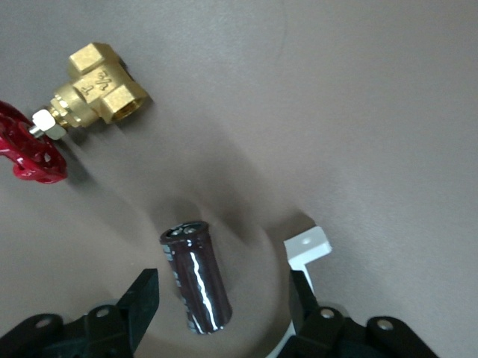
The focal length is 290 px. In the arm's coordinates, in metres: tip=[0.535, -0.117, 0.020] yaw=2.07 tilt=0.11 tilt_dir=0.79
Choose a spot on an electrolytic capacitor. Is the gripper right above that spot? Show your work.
Electrolytic capacitor: pixel (196, 276)
Spot straight below the gripper: (223, 284)
Offset right in the picture ≈ -0.014 m
Offset up in the picture ≈ 0.011 m
Picture right, in the arm's axes = (cos(yaw), sin(yaw)) = (cos(2.07), sin(2.07)) = (-0.479, 0.878)
Picture up, in the arm's axes = (-sin(yaw), cos(yaw)) = (-0.878, -0.479)
Move = offset right × picture right + offset up × picture up = -0.014 × (-0.479, 0.878) + 0.011 × (-0.878, -0.479) = (-0.003, -0.018) m
Goal = tip + move = (0.535, -0.117) + (-0.003, -0.018) = (0.532, -0.135) m
Length of the move = √((-0.003)² + (-0.018)²) = 0.018 m
Lined up (within 0.02 m)? 0.018 < 0.02, so yes
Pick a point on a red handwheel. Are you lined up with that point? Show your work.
Red handwheel: pixel (30, 149)
Spot straight below the gripper: (223, 284)
Offset right in the picture ≈ -0.091 m
Offset up in the picture ≈ 0.083 m
Picture right, in the arm's axes = (cos(yaw), sin(yaw)) = (cos(2.07), sin(2.07)) = (-0.479, 0.878)
Picture up, in the arm's axes = (-sin(yaw), cos(yaw)) = (-0.878, -0.479)
Move = offset right × picture right + offset up × picture up = -0.091 × (-0.479, 0.878) + 0.083 × (-0.878, -0.479) = (-0.029, -0.120) m
Goal = tip + move = (0.535, -0.117) + (-0.029, -0.120) = (0.506, -0.237) m
Length of the move = √((-0.029)² + (-0.120)²) = 0.123 m
Lined up (within 0.02 m)? 0.123 ≥ 0.02, so no
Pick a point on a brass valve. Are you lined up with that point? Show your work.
Brass valve: pixel (101, 86)
Spot straight below the gripper: (223, 284)
Offset right in the picture ≈ -0.057 m
Offset up in the picture ≈ 0.113 m
Picture right, in the arm's axes = (cos(yaw), sin(yaw)) = (cos(2.07), sin(2.07)) = (-0.479, 0.878)
Picture up, in the arm's axes = (-sin(yaw), cos(yaw)) = (-0.878, -0.479)
Move = offset right × picture right + offset up × picture up = -0.057 × (-0.479, 0.878) + 0.113 × (-0.878, -0.479) = (-0.072, -0.104) m
Goal = tip + move = (0.535, -0.117) + (-0.072, -0.104) = (0.463, -0.221) m
Length of the move = √((-0.072)² + (-0.104)²) = 0.126 m
Lined up (within 0.02 m)? 0.126 ≥ 0.02, so no
